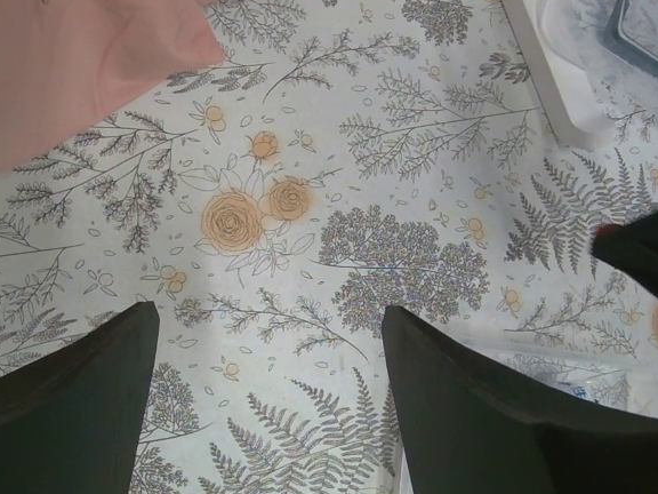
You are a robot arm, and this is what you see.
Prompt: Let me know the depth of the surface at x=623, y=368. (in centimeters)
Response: 40.4 centimeters

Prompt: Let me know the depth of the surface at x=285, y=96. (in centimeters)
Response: 33.3 centimeters

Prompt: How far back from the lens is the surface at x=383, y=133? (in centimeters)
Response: 35.5 centimeters

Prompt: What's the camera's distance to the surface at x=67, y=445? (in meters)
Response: 0.081 meters

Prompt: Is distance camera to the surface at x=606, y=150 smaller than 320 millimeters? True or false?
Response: false

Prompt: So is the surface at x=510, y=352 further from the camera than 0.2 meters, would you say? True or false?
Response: true

